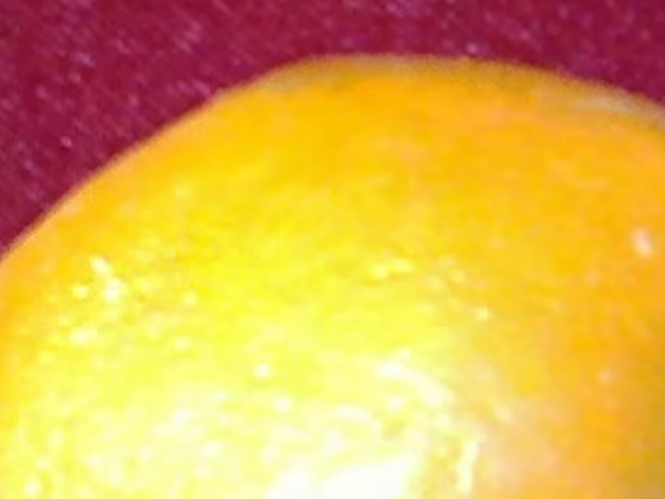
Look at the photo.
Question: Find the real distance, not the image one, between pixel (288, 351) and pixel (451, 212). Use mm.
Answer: 11 mm

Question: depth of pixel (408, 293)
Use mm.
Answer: 73 mm

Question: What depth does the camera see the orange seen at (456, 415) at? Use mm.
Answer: 71 mm

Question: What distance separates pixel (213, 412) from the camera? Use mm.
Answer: 73 mm

